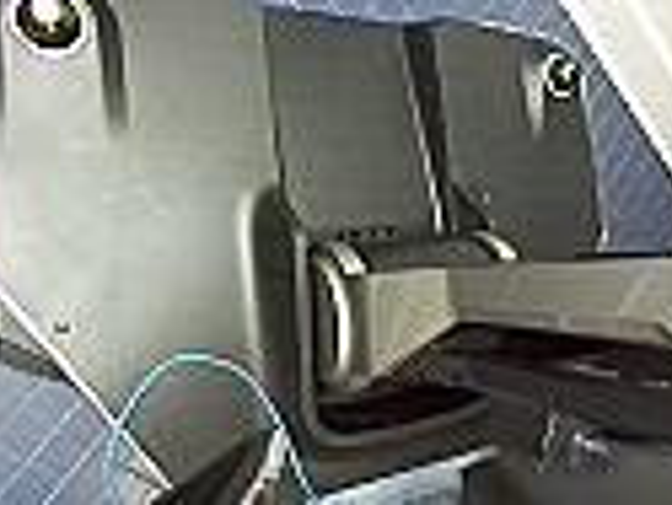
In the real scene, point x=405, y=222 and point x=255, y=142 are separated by 18.0 cm, point to point.
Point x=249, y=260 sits 41.2 cm from the camera.
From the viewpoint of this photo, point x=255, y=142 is 43.4 cm away.
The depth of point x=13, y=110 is 36.0 cm.
